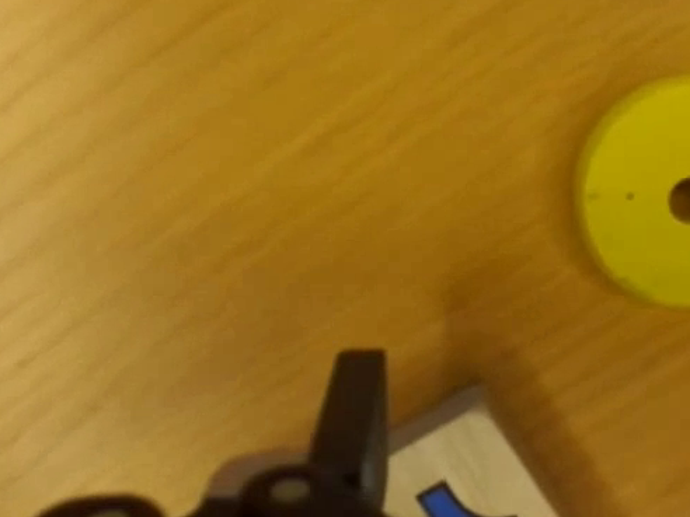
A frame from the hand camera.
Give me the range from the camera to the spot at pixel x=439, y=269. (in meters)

It's about 0.179 m away.

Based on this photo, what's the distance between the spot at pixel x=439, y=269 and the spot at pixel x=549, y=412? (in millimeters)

It comes to 33 mm.

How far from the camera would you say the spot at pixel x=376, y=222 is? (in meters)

I'd estimate 0.178 m.

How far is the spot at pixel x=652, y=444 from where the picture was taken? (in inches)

Estimated at 7.1 in.

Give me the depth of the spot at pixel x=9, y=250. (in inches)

Roughly 7.5 in.

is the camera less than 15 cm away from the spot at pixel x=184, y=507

no

